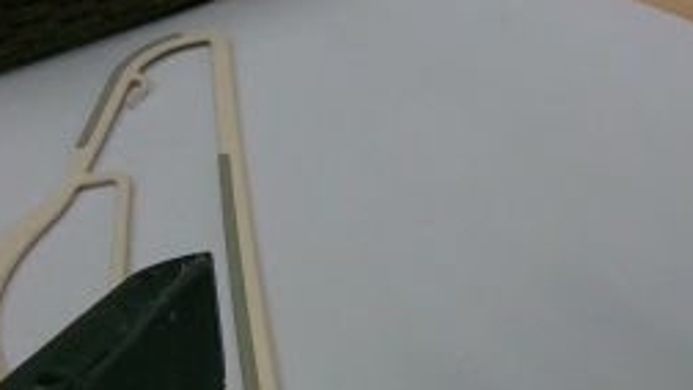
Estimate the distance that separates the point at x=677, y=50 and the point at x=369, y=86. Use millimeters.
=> The segment joining the point at x=677, y=50 and the point at x=369, y=86 has a length of 207 millimeters.
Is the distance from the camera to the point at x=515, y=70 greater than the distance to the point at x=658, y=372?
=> yes
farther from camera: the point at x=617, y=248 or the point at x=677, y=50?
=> Of the two, the point at x=617, y=248 and the point at x=677, y=50, the farther is the point at x=677, y=50.
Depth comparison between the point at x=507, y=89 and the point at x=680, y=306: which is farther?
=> Given the point at x=507, y=89 and the point at x=680, y=306, the farther one from the lens is the point at x=507, y=89.
